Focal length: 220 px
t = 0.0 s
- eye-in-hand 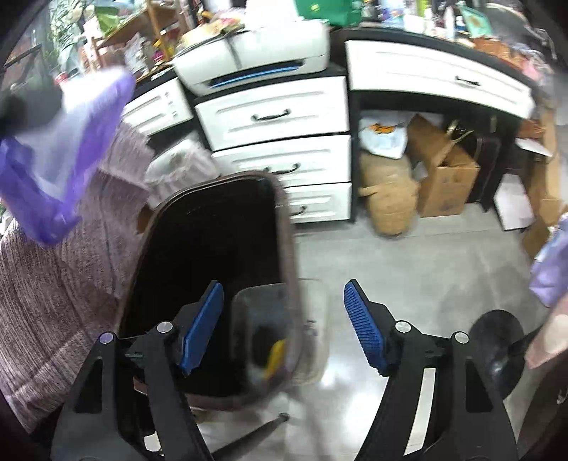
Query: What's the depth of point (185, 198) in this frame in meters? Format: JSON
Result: {"result_m": 0.324}
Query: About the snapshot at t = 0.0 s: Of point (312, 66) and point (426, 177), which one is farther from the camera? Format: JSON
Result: {"result": "point (426, 177)"}
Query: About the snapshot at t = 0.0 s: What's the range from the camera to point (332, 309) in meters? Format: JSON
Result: {"result_m": 0.679}
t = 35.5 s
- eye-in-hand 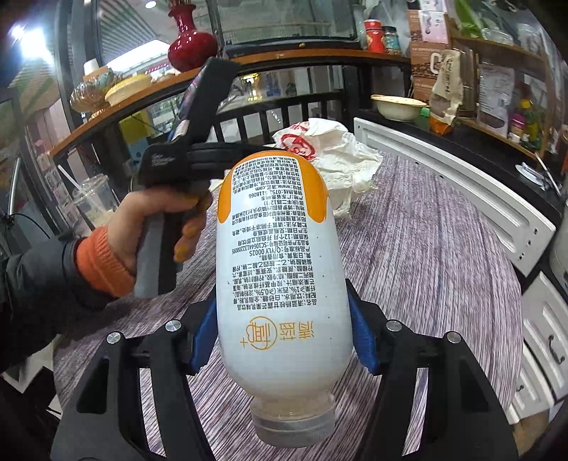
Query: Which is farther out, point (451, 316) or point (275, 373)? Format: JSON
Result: {"result": "point (451, 316)"}
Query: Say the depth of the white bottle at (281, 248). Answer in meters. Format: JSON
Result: {"result_m": 0.077}
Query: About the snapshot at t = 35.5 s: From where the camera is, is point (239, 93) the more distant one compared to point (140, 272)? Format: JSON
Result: {"result": true}
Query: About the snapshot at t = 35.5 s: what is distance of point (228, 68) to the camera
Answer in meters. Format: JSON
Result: {"result_m": 0.138}
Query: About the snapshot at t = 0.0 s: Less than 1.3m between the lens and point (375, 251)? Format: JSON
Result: {"result": true}
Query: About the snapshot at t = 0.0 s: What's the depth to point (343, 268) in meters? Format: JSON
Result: {"result_m": 0.774}
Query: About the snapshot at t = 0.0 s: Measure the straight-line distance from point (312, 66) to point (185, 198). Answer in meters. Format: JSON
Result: {"result_m": 0.448}
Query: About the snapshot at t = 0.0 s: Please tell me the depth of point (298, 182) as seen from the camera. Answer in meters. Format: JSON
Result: {"result_m": 0.725}
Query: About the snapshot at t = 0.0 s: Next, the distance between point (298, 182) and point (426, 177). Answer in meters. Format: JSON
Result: {"result_m": 0.530}
